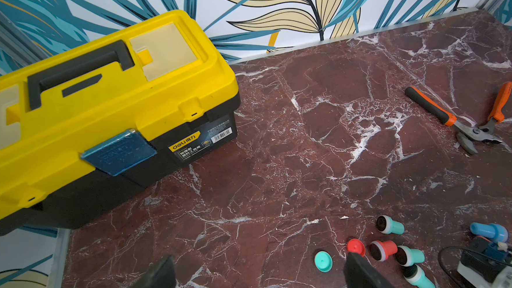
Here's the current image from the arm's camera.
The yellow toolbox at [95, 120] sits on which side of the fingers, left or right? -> left
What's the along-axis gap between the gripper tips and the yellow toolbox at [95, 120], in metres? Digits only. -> 0.149
